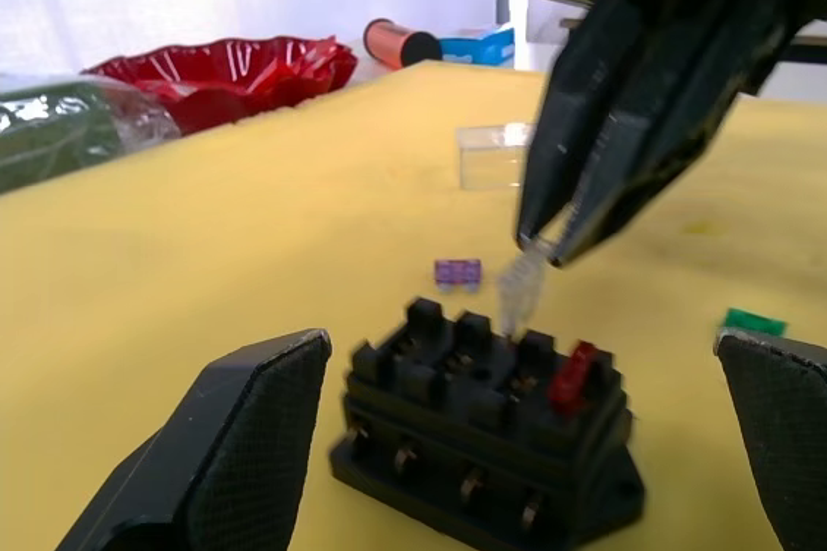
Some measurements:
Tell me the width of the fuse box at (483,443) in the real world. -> 2.1 inches
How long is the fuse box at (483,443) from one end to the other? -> 3.1 inches
